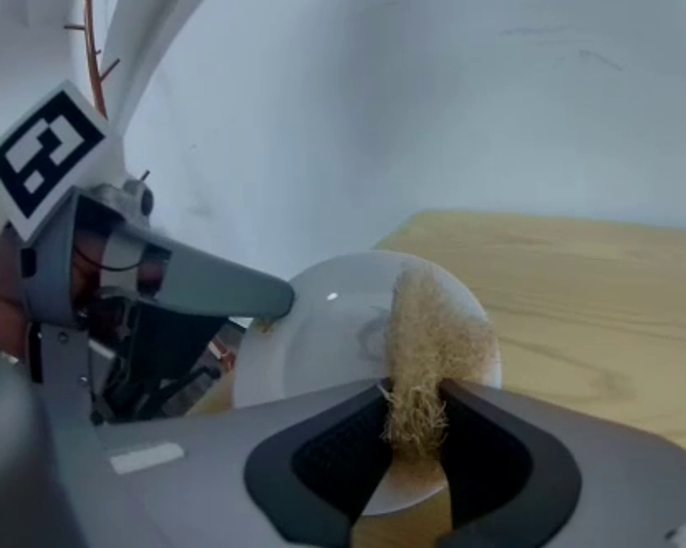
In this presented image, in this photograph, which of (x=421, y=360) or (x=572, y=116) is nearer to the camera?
(x=421, y=360)

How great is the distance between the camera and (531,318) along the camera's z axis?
14.5cm

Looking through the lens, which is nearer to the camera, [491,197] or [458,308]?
[458,308]

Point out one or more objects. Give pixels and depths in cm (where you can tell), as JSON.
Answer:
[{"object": "plate", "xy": [320, 325]}, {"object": "scrubber", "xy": [418, 355], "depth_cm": 9.9}]

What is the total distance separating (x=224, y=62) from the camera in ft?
1.489

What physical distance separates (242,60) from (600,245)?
2.218ft

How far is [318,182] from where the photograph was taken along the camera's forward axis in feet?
1.536

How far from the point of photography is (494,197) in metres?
0.270

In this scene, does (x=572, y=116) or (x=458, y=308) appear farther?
(x=572, y=116)

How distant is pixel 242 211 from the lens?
724 millimetres

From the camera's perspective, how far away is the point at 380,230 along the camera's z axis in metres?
0.432

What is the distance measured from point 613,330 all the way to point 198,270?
0.857ft

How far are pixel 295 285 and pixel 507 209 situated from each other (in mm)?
271

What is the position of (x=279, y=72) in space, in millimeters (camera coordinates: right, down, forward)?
(-135, -351, 384)

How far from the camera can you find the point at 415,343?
0.334ft

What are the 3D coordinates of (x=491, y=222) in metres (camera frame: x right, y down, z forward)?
(0.182, -0.065, 0.269)

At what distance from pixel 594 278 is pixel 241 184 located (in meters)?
0.745

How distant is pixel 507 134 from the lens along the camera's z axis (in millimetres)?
219
